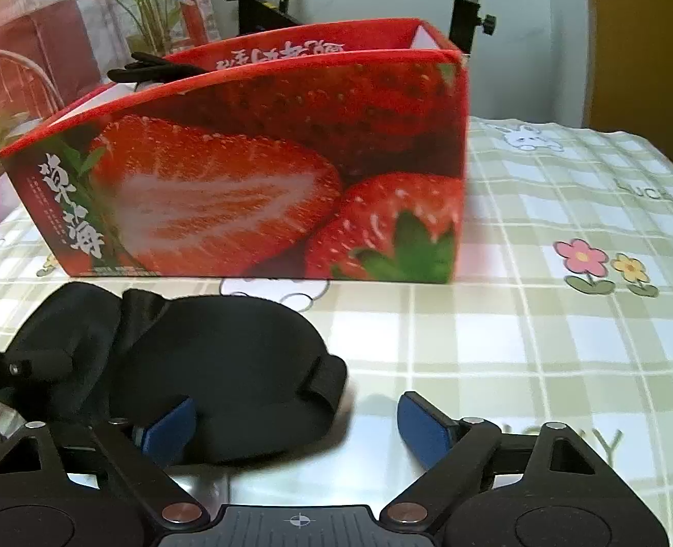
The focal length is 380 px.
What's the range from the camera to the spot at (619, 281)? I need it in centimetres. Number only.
19.9
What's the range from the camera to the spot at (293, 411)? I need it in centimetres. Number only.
13.1
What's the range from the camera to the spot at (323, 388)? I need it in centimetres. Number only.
14.1
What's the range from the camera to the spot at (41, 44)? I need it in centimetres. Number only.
44.4
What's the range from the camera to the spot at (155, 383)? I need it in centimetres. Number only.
16.2
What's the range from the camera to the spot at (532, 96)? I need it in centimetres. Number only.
102.1
